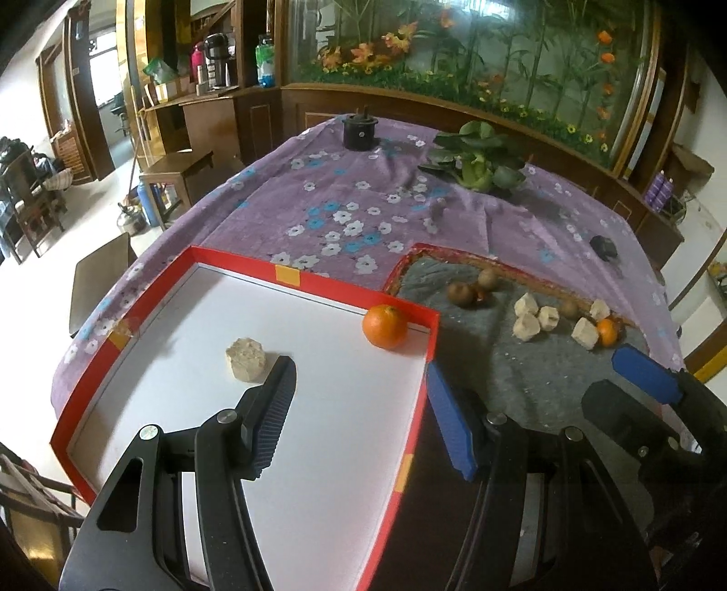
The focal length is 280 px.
Is a black pot in the frame? (Y/N)

Y

ok so the point at (246, 360) and the purple floral cloth seen at (355, 214), which one is further away from the camera in this shot
It may not be in the frame, in which case answer 'unknown'.

The purple floral cloth seen at (355, 214)

Tell me the distance between the camera and the red-rimmed white tray seen at (318, 284). A rough figure will do. It may not be in the frame, in which case answer 'unknown'.

0.24 meters

Locate a beige chunk with one point. It may not be in the frame, in which case answer 'unknown'.

(246, 359)

